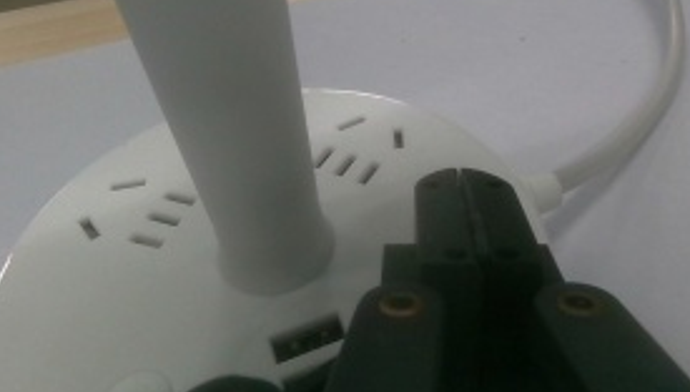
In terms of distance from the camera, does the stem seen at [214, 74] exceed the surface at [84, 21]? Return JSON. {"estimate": false}
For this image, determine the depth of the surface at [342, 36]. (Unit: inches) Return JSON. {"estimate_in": 9}
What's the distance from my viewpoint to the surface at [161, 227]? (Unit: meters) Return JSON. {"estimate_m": 0.12}
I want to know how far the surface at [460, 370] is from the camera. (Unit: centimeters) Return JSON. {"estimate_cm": 7}
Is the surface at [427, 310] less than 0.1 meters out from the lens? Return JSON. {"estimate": true}
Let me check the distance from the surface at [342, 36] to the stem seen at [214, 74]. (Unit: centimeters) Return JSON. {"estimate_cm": 16}
